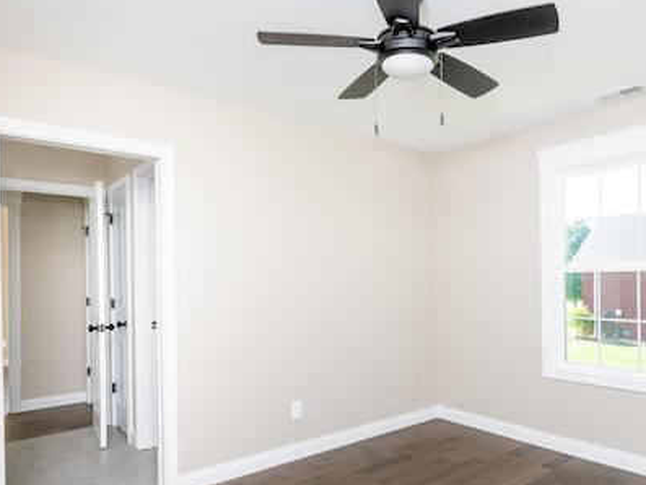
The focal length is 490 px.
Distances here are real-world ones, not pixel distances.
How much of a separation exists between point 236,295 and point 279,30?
1.81 m

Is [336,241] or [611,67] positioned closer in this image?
[611,67]

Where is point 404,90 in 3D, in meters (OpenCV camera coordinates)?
(0.54, -0.98, 3.21)

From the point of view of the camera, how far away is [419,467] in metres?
3.40

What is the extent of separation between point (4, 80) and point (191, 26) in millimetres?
1096

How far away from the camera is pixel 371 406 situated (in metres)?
4.20

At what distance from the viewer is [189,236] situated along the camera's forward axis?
11.3 feet

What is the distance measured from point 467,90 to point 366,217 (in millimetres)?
2019

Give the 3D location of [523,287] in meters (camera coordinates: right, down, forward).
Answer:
(1.67, 0.37, 3.87)

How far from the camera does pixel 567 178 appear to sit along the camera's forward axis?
12.2 feet

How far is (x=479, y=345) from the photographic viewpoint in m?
4.25

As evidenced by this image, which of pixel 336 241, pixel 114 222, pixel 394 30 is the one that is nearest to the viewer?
pixel 394 30

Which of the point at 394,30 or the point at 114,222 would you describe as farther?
the point at 114,222

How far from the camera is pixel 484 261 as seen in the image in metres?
4.23

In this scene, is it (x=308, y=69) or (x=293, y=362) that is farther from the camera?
(x=293, y=362)

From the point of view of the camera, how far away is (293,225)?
3898 mm

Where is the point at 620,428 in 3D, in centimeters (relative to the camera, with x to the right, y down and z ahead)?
(212, 133, 315)

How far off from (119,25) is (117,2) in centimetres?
22

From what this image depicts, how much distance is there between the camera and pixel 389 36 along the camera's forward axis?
1958mm

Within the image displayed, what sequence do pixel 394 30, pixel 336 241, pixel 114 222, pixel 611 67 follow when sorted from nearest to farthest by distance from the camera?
pixel 394 30 → pixel 611 67 → pixel 336 241 → pixel 114 222

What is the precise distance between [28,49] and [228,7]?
4.12 ft

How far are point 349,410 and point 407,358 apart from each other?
77 centimetres

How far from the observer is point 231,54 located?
9.51 ft
